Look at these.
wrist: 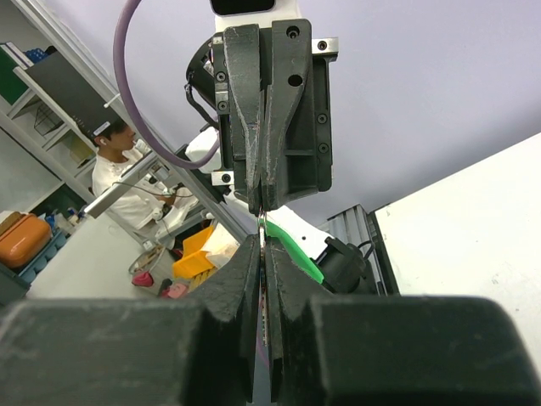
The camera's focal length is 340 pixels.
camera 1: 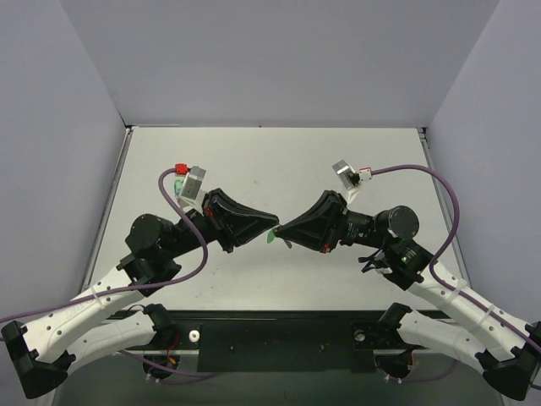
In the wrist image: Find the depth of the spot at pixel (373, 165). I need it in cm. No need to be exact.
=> It's roughly 77 cm from the lens.
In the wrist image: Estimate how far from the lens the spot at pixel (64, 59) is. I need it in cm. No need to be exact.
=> 80 cm, roughly.
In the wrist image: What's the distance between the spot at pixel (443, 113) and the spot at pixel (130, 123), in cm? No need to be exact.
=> Looks like 67 cm.
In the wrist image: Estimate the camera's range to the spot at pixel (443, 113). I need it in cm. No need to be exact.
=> It's 69 cm away.
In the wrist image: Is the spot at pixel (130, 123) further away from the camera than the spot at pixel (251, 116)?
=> yep
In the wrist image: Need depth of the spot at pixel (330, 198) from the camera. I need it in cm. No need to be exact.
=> Somewhere near 83 cm.
